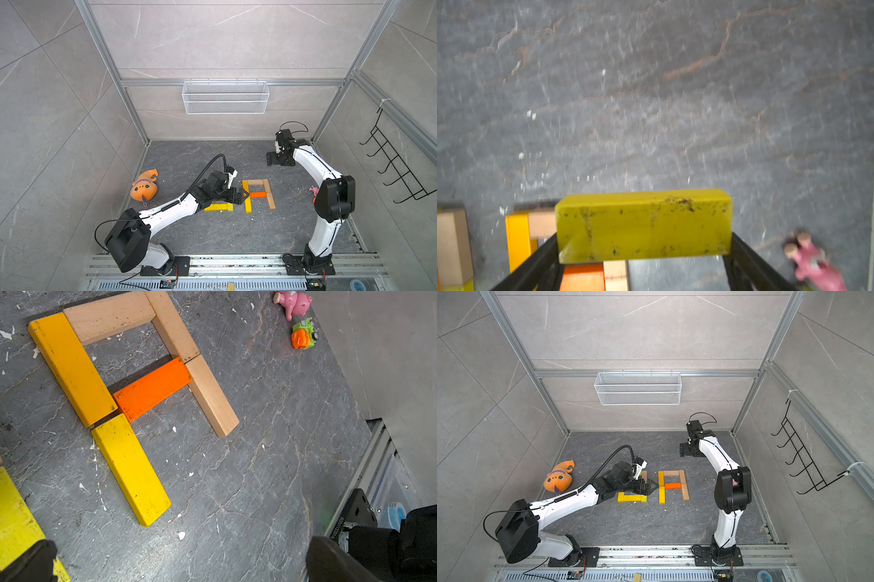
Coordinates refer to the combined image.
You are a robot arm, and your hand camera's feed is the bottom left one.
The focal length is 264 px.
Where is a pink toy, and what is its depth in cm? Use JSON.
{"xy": [292, 301], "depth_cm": 43.7}
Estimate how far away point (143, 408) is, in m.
0.25
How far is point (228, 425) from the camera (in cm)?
30.2
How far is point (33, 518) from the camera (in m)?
0.18
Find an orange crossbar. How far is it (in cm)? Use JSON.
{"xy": [153, 389], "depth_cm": 25.8}
